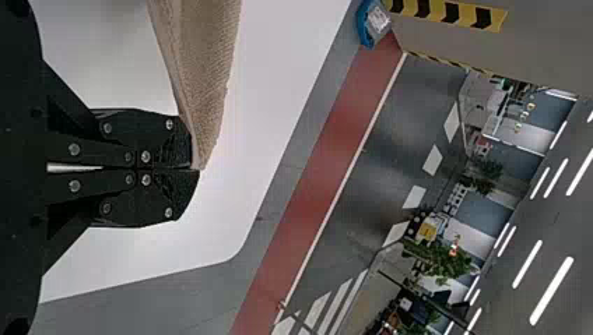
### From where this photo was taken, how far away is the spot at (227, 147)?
Around 429 millimeters.

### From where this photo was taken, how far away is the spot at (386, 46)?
Around 2563 millimeters.

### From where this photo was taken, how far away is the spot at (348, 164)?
Around 3028 millimeters.

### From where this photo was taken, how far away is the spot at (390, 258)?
Around 7807 millimeters.

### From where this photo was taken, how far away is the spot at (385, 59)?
Around 2656 millimeters.

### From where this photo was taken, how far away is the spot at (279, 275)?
Around 2838 millimeters.

